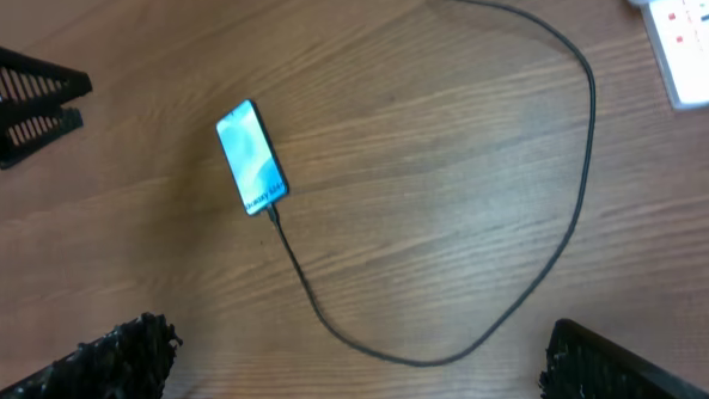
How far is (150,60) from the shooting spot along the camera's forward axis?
682 mm

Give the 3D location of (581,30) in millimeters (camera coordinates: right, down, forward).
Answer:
(235, -175, 391)

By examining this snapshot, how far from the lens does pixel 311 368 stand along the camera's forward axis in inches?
19.35

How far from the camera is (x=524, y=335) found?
38.9 centimetres

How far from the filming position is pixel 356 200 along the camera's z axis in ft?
1.587

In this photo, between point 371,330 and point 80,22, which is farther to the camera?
point 80,22

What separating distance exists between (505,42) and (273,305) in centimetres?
43.2

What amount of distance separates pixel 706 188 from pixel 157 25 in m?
0.804

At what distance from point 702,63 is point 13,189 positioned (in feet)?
3.786

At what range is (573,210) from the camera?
0.380 metres

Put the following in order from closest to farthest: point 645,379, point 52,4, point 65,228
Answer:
point 645,379
point 65,228
point 52,4

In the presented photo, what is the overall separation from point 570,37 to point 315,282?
0.403 metres

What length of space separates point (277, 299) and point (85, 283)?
42.7 cm

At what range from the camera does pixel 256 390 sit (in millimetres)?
526

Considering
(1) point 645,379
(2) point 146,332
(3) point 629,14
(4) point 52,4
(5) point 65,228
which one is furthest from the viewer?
(4) point 52,4

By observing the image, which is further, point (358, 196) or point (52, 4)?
point (52, 4)

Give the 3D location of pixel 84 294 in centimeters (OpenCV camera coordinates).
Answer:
(-48.8, 17.2, 70.6)

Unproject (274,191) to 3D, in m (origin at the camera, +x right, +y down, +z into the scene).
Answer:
(-0.108, -0.011, 0.529)

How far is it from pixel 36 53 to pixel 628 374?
1.135 metres

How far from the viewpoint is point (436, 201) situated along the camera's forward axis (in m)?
0.441

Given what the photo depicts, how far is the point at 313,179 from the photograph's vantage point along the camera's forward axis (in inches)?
20.22

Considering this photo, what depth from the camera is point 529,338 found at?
387 millimetres
